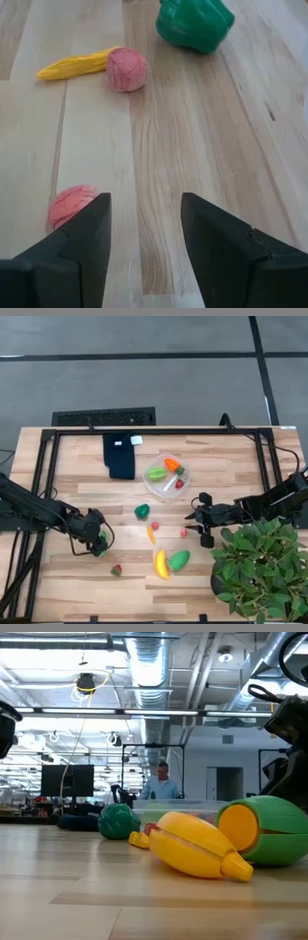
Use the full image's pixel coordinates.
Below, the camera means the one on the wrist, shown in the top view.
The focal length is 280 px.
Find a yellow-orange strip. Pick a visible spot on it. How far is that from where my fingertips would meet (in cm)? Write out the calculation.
Where the fingertips would meet: at (148, 203), depth ≈ 10.9 cm
Yellow-orange strip: at (75, 64), depth ≈ 19.8 cm
Ahead = object depth - fingertip depth = 19.8 - 10.9 = 8.9 cm
Right of the fingertips ≈ -4.3 cm
Down from the fingertips ≈ -8.4 cm
Distance = √(ahead² + right² + down²) = √(8.9² + (-4.3)² + (-8.4)²) = 13.0 cm
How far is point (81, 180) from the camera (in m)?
0.158
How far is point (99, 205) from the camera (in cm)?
9.1
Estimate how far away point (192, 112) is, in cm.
18.6
